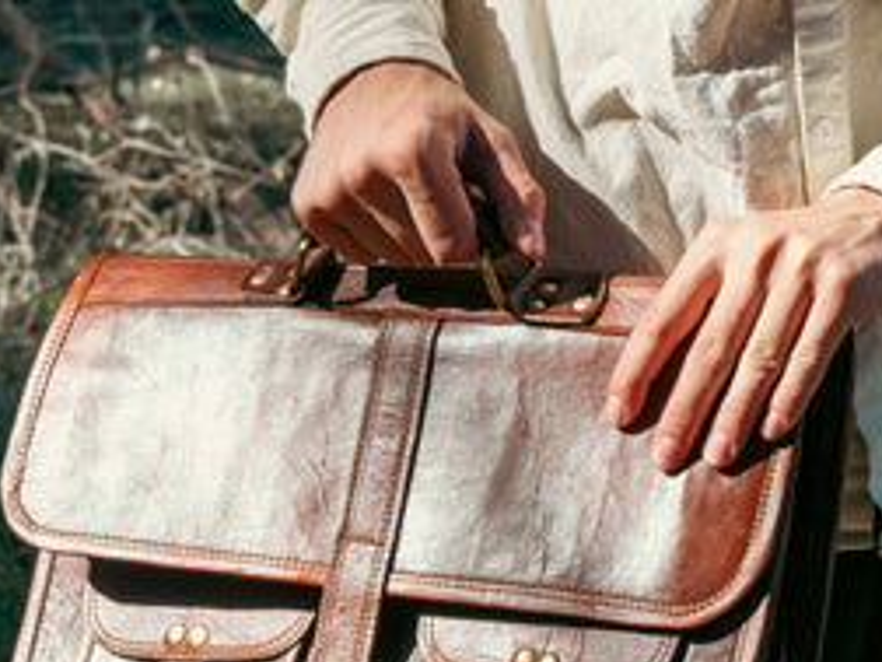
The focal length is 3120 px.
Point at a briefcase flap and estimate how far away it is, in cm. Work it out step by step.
Position in the image: (285, 443)
Endpoints: (26, 394), (775, 527)
Span in the image = √((775 - 26)² + (527 - 394)²) = 761 px
Physical span ≈ 36.1 cm
Depth = focal length × physical span / span in the image = 3120 × 36.1 / 761 = 148.0 cm
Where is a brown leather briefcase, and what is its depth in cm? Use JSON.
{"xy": [397, 649], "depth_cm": 146.4}
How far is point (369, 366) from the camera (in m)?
1.48
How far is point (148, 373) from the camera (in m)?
1.51
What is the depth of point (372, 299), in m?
1.50
